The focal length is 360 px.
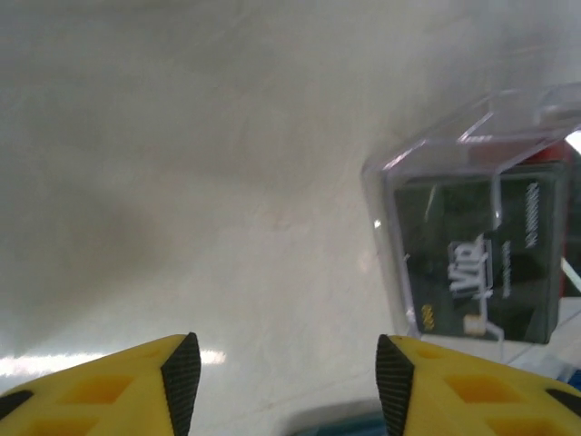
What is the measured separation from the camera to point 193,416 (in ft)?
0.435

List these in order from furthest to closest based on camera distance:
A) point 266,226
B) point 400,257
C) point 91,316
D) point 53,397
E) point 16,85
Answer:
point 400,257, point 266,226, point 91,316, point 16,85, point 53,397

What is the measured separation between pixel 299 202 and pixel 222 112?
44mm

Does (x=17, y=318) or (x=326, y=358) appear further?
(x=326, y=358)

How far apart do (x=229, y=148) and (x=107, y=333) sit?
6.8cm

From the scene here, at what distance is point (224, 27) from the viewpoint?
0.104 meters

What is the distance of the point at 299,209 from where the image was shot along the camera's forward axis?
0.443 feet

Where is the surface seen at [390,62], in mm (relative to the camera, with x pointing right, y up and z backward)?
(42, 63, -142)

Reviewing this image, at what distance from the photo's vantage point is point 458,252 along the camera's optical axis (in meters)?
0.150

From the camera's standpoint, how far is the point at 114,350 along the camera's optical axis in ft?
0.361

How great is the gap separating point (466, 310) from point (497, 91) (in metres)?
0.116

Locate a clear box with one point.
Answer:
(436, 154)

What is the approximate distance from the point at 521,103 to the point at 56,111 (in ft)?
0.746

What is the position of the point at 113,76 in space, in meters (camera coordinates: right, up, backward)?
(-0.045, 0.037, -0.092)

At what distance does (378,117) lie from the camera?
0.146 meters

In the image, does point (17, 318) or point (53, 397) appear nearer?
point (53, 397)

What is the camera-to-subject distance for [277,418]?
0.157 m

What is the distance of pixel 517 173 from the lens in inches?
4.96
